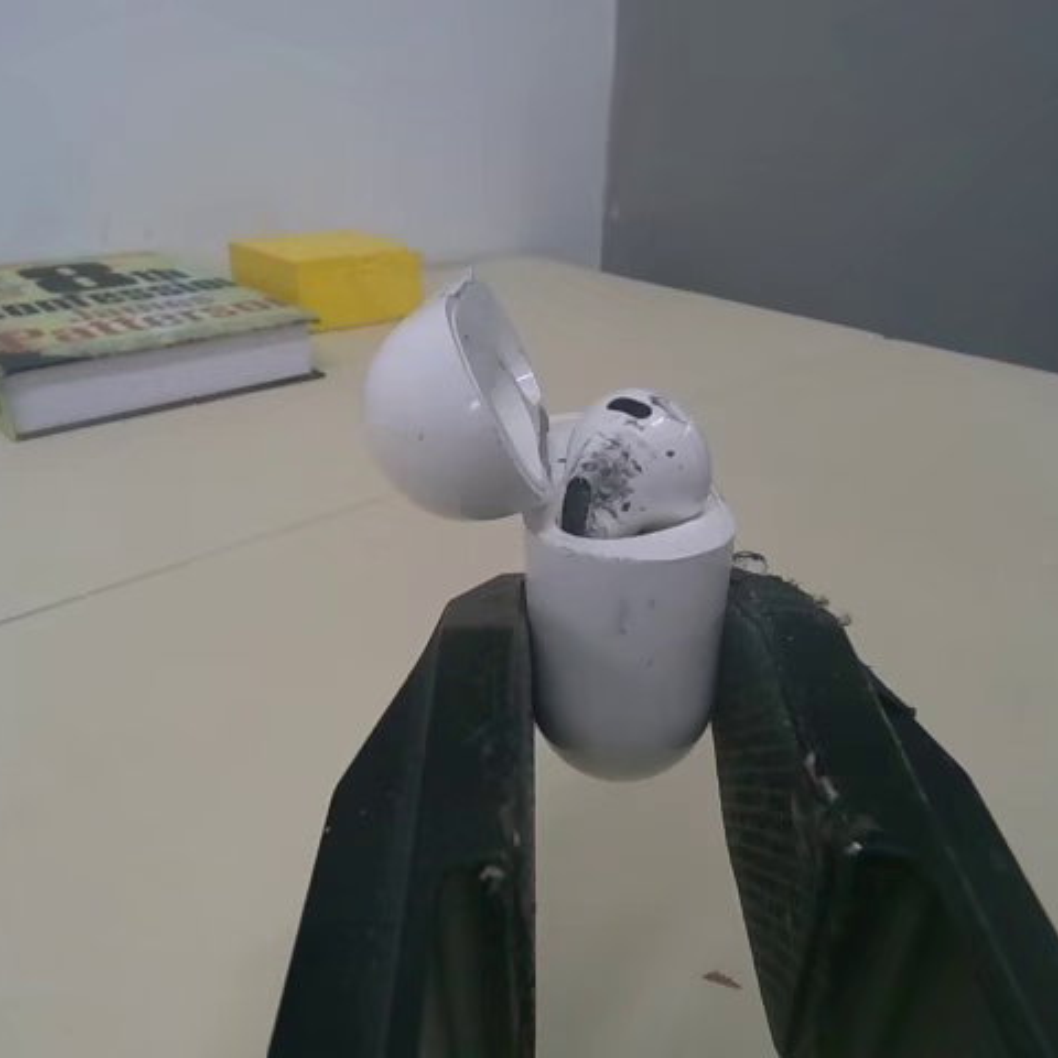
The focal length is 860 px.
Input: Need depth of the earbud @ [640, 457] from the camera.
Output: 3.0 in.
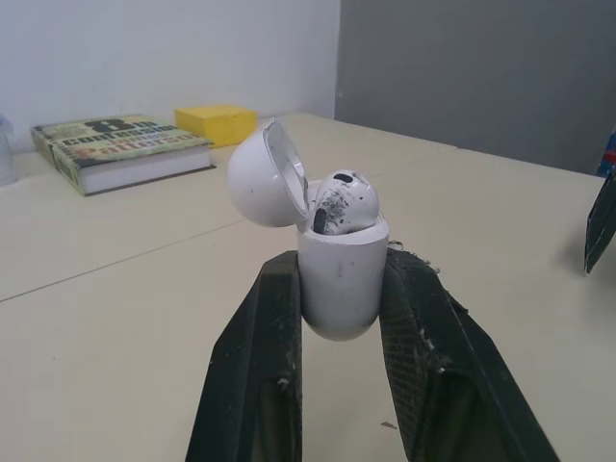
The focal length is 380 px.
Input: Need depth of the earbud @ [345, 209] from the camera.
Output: 3.0 in.
